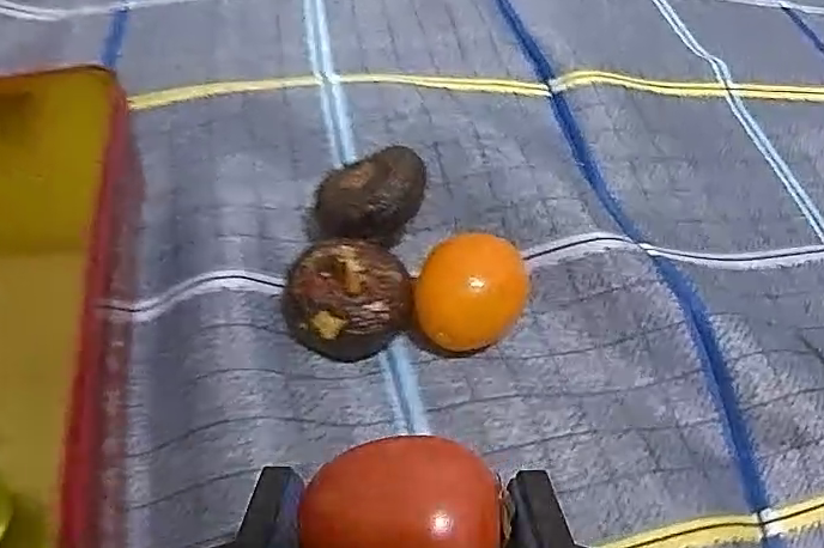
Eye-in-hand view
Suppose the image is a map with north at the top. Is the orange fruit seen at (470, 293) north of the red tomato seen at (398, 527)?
yes
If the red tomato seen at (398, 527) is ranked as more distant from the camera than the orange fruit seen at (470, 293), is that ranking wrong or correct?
wrong
